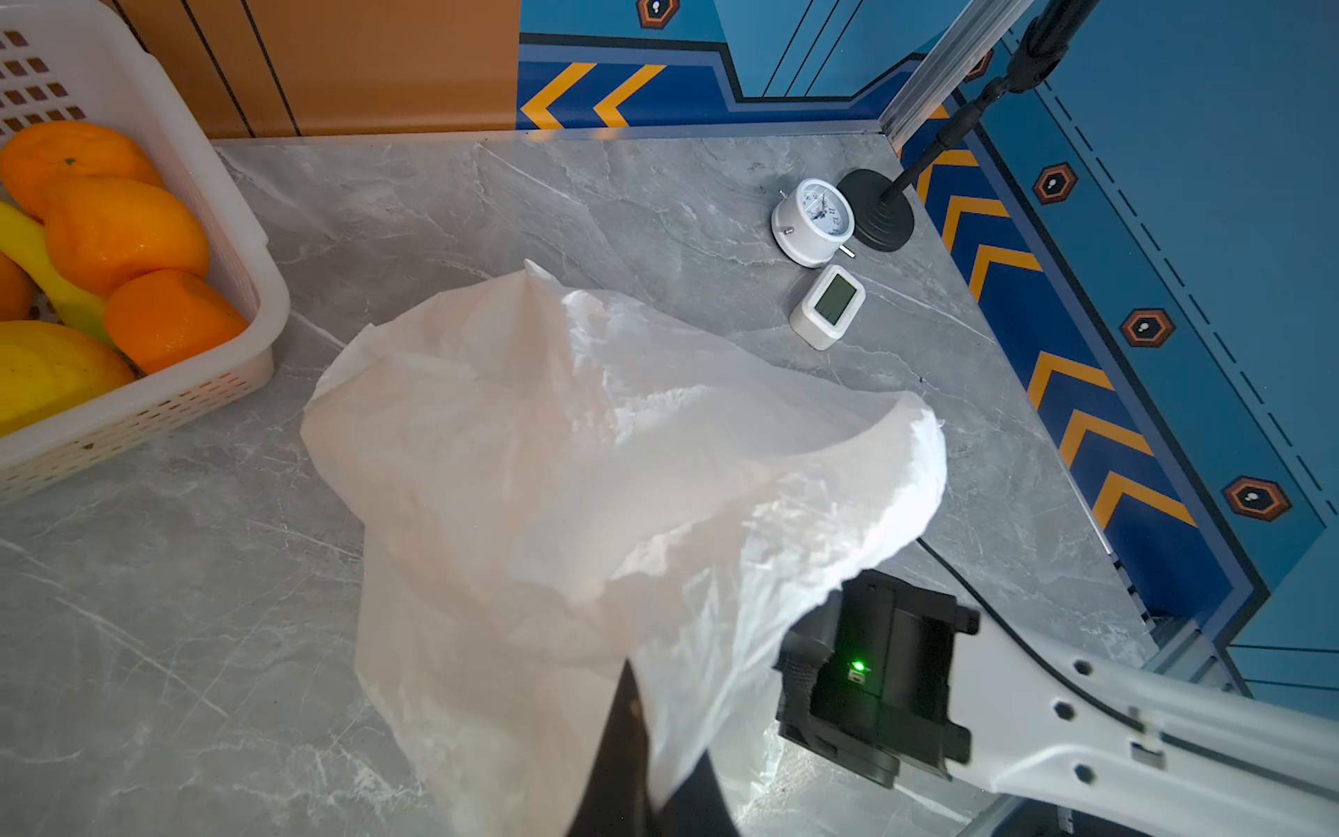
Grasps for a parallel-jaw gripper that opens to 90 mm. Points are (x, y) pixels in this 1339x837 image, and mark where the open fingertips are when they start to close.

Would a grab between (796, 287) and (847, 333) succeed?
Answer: Yes

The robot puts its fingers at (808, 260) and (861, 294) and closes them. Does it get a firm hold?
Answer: No

